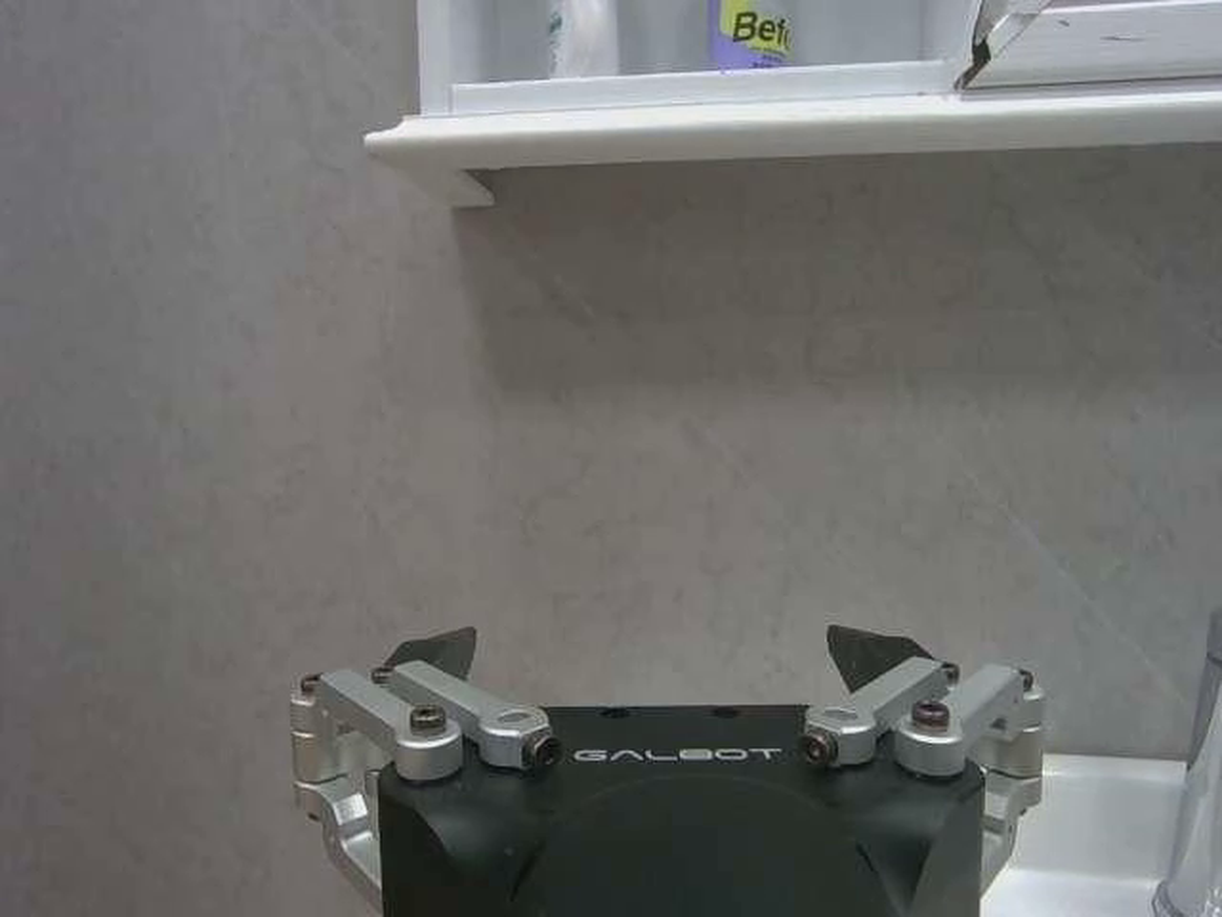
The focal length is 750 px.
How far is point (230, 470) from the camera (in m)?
0.549
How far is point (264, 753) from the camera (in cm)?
57.7
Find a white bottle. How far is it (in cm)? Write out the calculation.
Position in the image: (583, 27)
Edges: (548, 39), (617, 39)
Size in the image = 617 - 548 = 69 px
Real size ≈ 3.8 cm
Distance from the camera = focal length · real size / size in the image = 750 · 3.8 / 69 = 41.3 cm
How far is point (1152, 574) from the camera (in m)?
0.474
